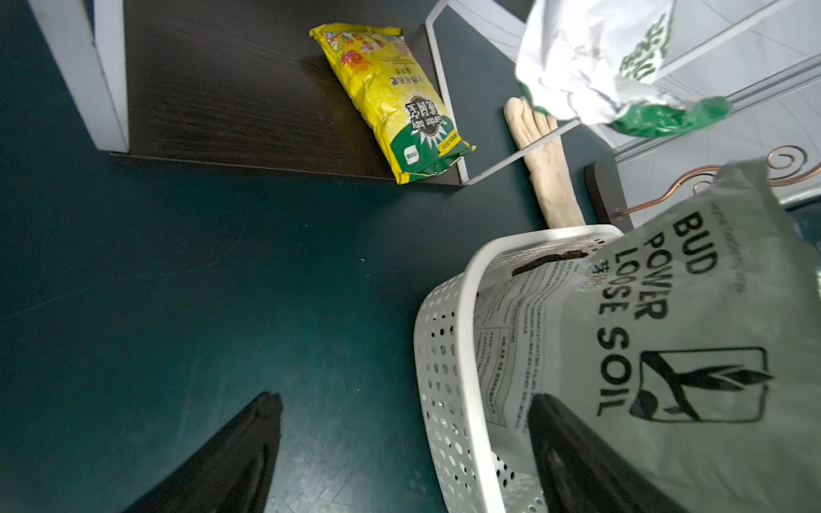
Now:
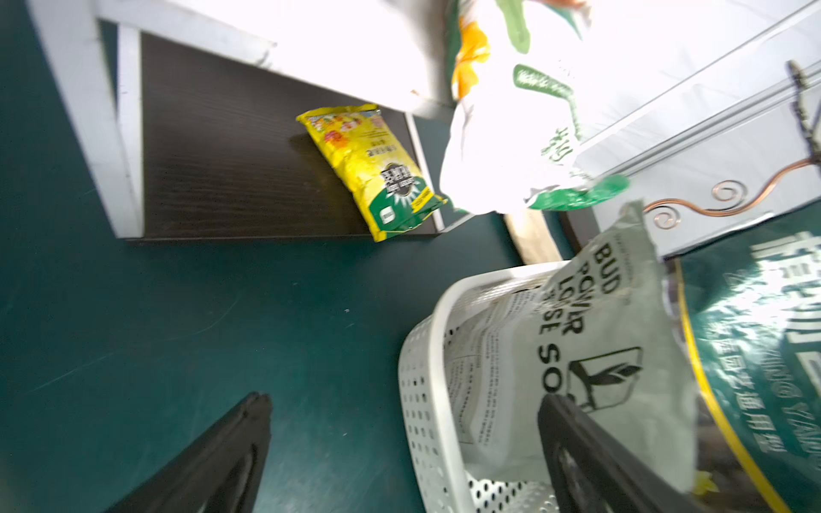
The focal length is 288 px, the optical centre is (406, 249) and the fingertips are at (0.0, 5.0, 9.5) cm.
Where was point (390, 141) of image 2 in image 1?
[416, 71]
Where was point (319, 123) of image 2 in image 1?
[336, 41]
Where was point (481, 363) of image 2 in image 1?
[517, 338]
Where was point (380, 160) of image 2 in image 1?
[405, 91]
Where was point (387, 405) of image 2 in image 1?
[401, 365]
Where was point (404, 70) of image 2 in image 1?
out of view
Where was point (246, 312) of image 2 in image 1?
[250, 251]
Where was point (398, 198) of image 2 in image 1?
[424, 137]
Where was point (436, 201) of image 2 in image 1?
[464, 147]
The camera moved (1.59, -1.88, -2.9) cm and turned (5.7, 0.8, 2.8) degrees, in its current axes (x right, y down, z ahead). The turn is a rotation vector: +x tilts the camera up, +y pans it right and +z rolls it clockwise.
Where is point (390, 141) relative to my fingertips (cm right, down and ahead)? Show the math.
Same point in image 1: (416, 71)
Lens distortion: small, but non-square pixels can throw off triangulation
Estimated depth: about 30.9 cm
Right of the camera: about -1.7 cm
Down from the camera: about -10.9 cm
Offset = (right, down, depth) - fingertips = (-1.7, -10.9, 30.9) - (0.0, 5.0, 9.5) = (-1.7, -15.9, 21.4) cm
Between the fingers? no
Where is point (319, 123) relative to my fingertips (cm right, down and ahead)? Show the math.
Same point in image 1: (336, 41)
Lens distortion: small
Without the rotation = (336, 41) rotated by (-5.7, -0.8, -2.8) degrees = (327, 85)
Shift in y = 85 - 123 = -38 px
Pixels from centre = 85 - 249 = -164 px
Depth = (focal length * move down - pixels from centre * move ahead) / shift = (288 * (-1.88) - (-164) * (-2.9)) / (-38) = (-541.44 - 475.6) / (-38) = -1017.04 / (-38) = 26.8 cm
Right of the camera: about -8.1 cm
Down from the camera: about -10.9 cm
Offset = (right, down, depth) - fingertips = (-8.1, -10.9, 26.8) - (0.0, 5.0, 9.5) = (-8.1, -15.9, 17.3) cm
Between the fingers? no
